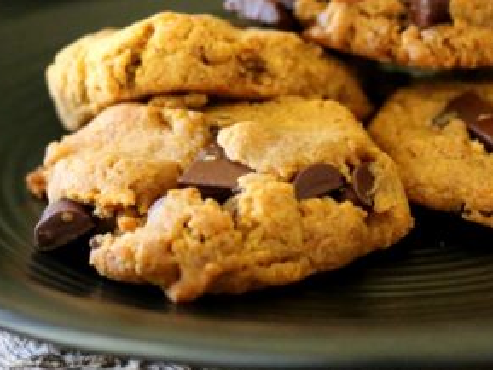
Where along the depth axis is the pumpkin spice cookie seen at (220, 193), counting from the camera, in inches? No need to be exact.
15 inches.
